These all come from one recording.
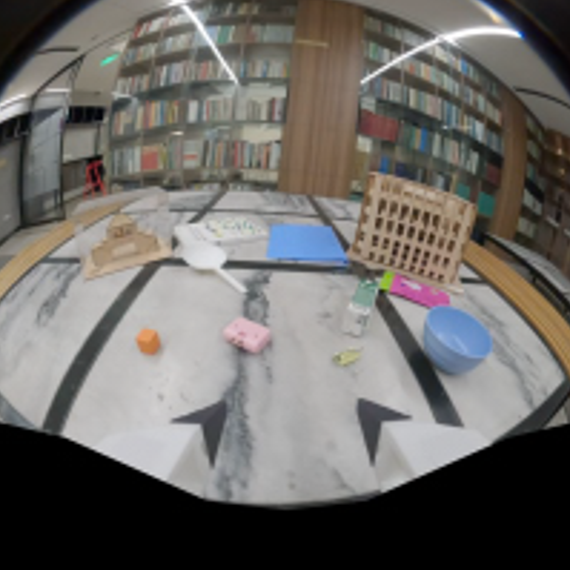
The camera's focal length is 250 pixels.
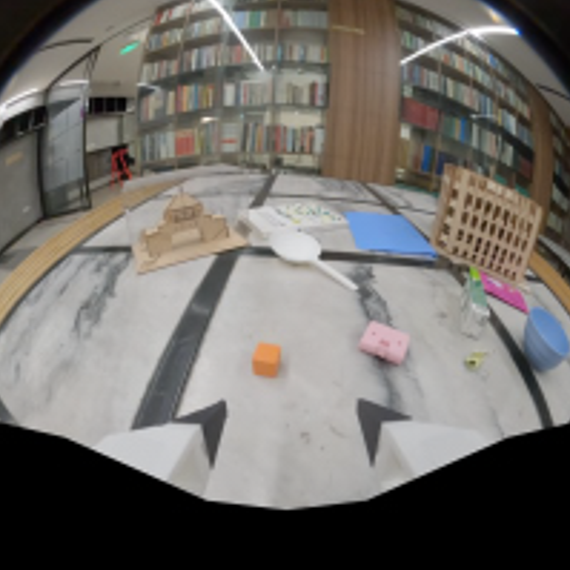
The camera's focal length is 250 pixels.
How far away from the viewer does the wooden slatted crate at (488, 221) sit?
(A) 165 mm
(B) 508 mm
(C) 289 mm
(B)

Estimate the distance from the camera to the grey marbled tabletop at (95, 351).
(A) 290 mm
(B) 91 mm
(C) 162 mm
(A)

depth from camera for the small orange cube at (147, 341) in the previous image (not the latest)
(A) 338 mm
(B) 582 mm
(A)

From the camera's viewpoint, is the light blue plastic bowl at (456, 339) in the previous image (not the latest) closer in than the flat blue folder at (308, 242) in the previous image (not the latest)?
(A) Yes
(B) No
(A)

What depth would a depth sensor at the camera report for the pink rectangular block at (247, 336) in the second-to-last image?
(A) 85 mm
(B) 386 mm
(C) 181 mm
(B)

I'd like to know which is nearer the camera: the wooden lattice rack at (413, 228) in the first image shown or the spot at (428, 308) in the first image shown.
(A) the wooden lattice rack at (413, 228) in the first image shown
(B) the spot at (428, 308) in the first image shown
(B)

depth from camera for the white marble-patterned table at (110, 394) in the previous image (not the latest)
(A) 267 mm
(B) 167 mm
(A)

